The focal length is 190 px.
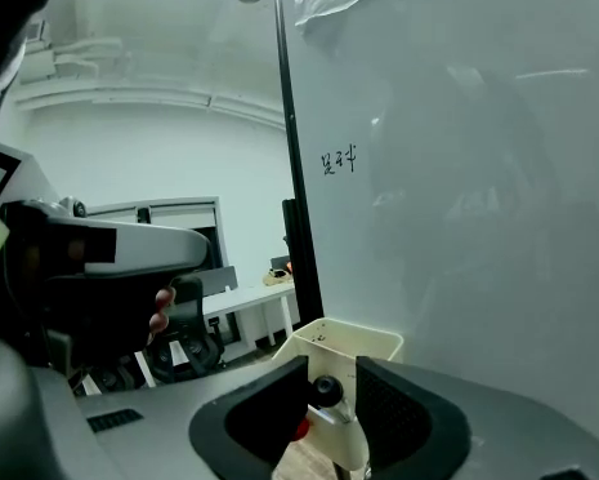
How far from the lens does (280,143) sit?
8.738 ft

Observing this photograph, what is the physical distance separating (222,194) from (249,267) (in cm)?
89.9

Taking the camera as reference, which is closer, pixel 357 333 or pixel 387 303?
pixel 387 303

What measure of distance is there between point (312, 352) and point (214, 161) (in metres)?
2.467

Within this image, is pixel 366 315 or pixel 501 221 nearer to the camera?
pixel 501 221

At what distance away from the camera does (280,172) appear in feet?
8.623

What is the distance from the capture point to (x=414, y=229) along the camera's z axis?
152mm

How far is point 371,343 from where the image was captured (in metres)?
0.186

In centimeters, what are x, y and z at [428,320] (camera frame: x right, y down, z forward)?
(11.7, 7.2, 14.4)

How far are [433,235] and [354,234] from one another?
8.0cm

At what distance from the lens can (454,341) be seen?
12.5cm

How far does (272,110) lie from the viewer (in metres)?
2.344

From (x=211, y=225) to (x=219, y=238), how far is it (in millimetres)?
201

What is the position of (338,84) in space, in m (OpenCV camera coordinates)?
(0.038, -0.181, 0.195)

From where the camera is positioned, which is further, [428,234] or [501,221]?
[428,234]

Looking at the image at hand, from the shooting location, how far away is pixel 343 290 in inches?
8.64

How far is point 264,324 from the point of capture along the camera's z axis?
89.36 inches

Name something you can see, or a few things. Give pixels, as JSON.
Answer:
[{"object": "whiteboard marker", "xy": [326, 390]}]
